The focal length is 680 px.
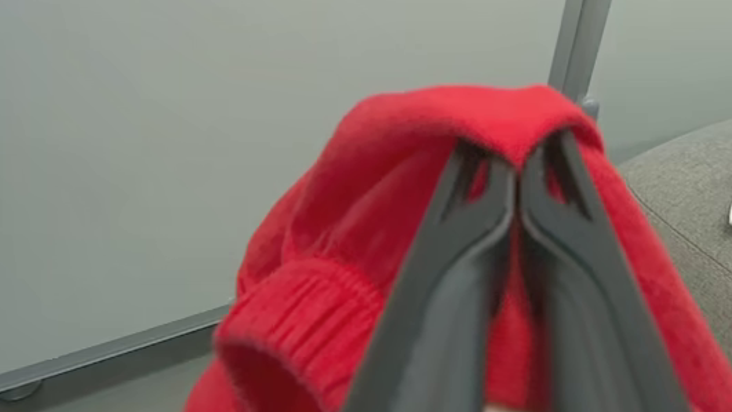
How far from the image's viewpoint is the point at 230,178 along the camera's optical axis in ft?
2.110

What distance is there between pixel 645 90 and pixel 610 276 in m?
0.885

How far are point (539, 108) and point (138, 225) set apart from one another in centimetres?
57.6

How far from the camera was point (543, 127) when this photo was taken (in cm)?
9.0

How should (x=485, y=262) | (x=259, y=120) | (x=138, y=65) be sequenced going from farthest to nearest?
1. (x=259, y=120)
2. (x=138, y=65)
3. (x=485, y=262)

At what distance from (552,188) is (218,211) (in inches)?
23.38

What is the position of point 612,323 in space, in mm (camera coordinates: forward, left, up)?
(68, -25, -12)

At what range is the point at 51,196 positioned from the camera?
1.896 ft

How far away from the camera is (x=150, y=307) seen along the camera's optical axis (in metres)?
0.688

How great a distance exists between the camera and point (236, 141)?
0.621 meters

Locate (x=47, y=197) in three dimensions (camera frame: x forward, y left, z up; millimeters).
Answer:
(577, 242, 10)

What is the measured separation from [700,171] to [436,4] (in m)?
0.293

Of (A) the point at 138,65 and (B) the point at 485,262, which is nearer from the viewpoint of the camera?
(B) the point at 485,262

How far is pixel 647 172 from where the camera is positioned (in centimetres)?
51.2

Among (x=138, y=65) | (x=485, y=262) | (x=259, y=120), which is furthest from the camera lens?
(x=259, y=120)

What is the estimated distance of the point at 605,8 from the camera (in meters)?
0.741

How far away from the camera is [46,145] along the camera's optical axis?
550 mm

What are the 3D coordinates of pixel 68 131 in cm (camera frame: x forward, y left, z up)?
(55.2, 22.1, 5.9)

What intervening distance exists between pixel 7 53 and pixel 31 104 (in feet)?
0.140

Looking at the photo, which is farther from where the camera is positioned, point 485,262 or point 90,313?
point 90,313

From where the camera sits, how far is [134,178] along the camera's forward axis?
23.66 inches

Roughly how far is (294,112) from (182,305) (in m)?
0.217
